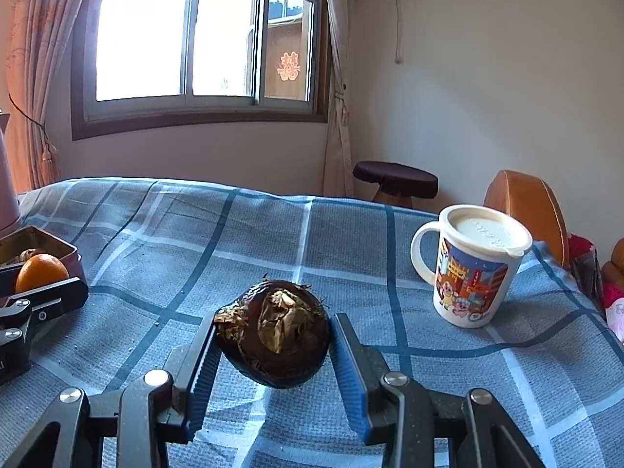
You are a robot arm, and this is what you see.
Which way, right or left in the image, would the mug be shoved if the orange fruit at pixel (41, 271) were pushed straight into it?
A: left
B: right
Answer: B
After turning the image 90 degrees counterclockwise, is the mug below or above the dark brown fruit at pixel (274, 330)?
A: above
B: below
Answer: A
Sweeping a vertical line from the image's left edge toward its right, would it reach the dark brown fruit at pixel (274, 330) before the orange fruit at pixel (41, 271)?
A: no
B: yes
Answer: A
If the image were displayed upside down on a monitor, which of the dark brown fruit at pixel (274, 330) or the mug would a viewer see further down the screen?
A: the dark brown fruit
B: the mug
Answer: B
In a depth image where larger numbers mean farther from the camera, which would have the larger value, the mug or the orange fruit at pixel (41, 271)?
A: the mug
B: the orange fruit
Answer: A
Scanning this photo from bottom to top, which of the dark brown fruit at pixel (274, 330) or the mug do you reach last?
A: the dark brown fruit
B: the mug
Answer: B
